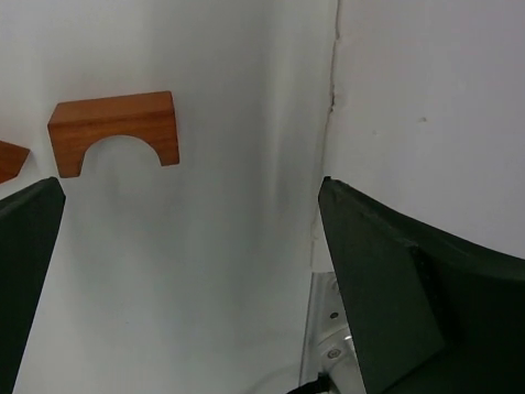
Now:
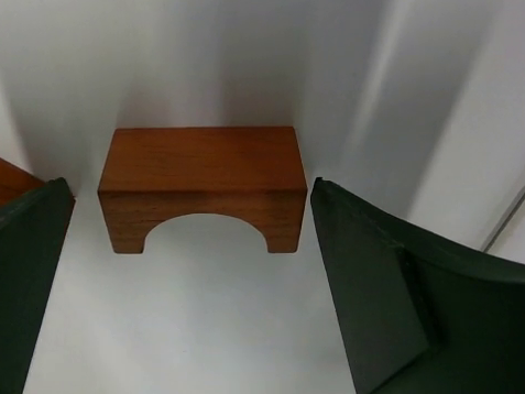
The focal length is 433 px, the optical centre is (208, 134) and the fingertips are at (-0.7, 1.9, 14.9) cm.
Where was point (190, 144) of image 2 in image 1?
[107, 103]
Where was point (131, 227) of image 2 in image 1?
[70, 152]
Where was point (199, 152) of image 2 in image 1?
[112, 105]
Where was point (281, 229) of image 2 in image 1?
[165, 143]
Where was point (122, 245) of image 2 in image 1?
[65, 170]
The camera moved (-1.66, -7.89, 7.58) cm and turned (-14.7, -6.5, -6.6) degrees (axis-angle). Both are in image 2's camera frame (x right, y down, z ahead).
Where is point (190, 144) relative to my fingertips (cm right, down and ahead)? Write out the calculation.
Same point in image 1: (107, 103)
Lens distortion: small
Corrected for the turn = (107, 103) rotated by (14.7, 6.5, 6.6) degrees = (165, -21)
Disparity in y = -21 − 144 = -165 px
Pixels from centre = -21 − 134 = -155 px
Depth = (focal length × move down − pixels from centre × move ahead) ÷ disparity = (433 × (-7.89) − (-155) × 7.58) ÷ (-165) = (-3416.37 − (-1174.9)) ÷ (-165) = -2241.47 ÷ (-165) = 13.6 cm
Right of the camera = (x − centre x) × depth ÷ focal length = (190 − 208) × 13.6 ÷ 433 = -0.6 cm
Down from the camera = (y − centre y) × depth ÷ focal length = (144 − 134) × 13.6 ÷ 433 = 0.3 cm
Offset = (right, down, depth) − fingertips = (-0.6, 0.3, 13.6) − (-0.7, 1.9, 14.9) = (0.1, -1.6, -1.3) cm
Between the fingers? no
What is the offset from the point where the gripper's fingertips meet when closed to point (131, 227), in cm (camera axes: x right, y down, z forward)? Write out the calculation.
Same point in image 1: (70, 152)
Lens distortion: small
Corrected for the turn = (70, 152) rotated by (14.7, 6.5, 6.6) degrees = (125, 27)
Disparity in y = 27 − 227 = -200 px
Pixels from centre = 27 − 134 = -107 px
Depth = (focal length × move down − pixels from centre × move ahead) ÷ disparity = (433 × (-7.89) − (-107) × 7.58) ÷ (-200) = (-3416.37 − (-811.06)) ÷ (-200) = -2605.31 ÷ (-200) = 13.0 cm
Right of the camera = (x − centre x) × depth ÷ focal length = (131 − 208) × 13.0 ÷ 433 = -2.3 cm
Down from the camera = (y − centre y) × depth ÷ focal length = (227 − 134) × 13.0 ÷ 433 = 2.8 cm
Offset = (right, down, depth) − fingertips = (-2.3, 2.8, 13.0) − (-0.7, 1.9, 14.9) = (-1.6, 0.9, -1.9) cm
Between the fingers? yes
